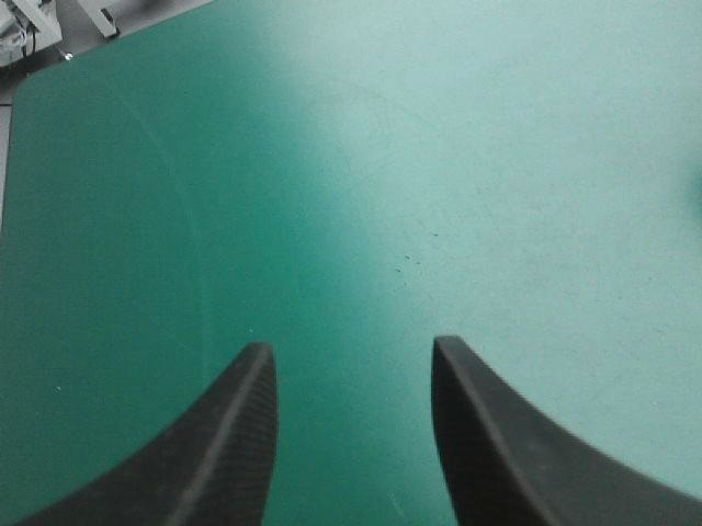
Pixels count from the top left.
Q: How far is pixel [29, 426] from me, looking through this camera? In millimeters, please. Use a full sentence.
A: Looking through the camera, pixel [29, 426] is about 432 millimetres away.
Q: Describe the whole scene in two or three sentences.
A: A smooth teal-green surface fills nearly all of the view, with a pale glare on the right and a few small dark specks near the middle. Two dark, blurry gripper fingers reach in from the bottom corners. At the top left, past the edge of the surface, some light grey or white parts are partly visible.
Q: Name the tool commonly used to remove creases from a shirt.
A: An iron
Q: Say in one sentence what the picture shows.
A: The picture shows two dark gripper fingers over a mostly bare, shiny teal-green surface.
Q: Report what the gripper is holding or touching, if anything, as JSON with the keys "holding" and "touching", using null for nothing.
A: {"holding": null, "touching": null}
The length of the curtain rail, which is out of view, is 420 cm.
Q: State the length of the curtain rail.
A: 420 cm
